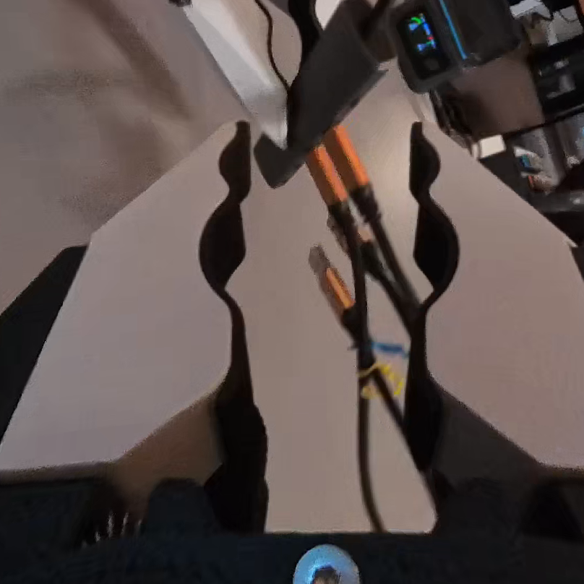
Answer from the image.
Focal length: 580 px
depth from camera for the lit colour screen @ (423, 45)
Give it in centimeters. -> 44cm.
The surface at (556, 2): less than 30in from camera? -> No
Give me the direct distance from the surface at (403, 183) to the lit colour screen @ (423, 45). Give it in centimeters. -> About 12cm apart.
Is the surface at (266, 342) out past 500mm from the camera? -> No
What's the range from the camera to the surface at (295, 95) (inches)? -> 7in, roughly.
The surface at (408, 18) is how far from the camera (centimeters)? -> It's roughly 44cm from the lens.
